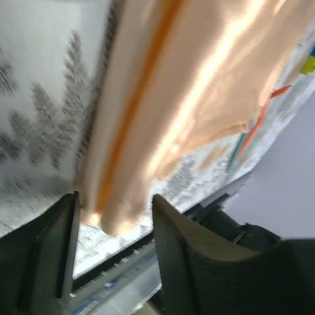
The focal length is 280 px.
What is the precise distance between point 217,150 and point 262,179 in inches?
22.33

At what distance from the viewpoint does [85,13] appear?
0.284 feet

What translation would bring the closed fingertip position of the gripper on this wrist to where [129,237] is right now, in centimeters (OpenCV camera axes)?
(-0.7, 6.4, 14.9)

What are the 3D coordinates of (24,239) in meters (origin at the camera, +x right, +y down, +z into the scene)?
(-0.039, 0.024, 0.078)

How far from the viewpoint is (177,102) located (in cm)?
11.2

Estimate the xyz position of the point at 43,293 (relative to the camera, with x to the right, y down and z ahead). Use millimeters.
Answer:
(-34, 41, 80)

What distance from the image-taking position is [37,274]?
0.240ft

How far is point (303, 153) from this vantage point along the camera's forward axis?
804mm

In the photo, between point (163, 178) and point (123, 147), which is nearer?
point (123, 147)

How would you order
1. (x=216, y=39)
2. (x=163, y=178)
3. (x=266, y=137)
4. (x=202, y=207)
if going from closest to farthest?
(x=216, y=39)
(x=163, y=178)
(x=202, y=207)
(x=266, y=137)

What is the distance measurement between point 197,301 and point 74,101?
80 millimetres

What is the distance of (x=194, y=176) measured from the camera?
0.348 m

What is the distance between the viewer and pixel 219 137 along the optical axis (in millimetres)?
275

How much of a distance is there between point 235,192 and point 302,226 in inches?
7.78

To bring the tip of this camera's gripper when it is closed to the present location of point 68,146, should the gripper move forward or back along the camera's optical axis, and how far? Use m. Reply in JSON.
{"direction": "back", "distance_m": 0.026}

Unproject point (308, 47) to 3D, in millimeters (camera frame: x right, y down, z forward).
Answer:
(180, -133, 369)

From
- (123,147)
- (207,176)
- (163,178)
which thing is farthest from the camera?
(207,176)

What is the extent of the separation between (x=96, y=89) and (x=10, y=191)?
0.055 meters

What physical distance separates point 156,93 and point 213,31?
0.029m

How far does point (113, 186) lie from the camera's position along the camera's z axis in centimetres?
13.6

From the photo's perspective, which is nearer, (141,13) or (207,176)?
(141,13)

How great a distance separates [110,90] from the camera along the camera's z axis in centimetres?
11.0

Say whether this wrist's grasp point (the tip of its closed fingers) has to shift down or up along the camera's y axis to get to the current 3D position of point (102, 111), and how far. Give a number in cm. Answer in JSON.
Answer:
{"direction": "up", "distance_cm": 3.9}

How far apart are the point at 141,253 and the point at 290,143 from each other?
0.591 m

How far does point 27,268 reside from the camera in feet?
0.212

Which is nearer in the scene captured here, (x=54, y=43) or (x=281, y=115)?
(x=54, y=43)

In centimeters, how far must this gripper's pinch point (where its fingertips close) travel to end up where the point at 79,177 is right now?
2.1
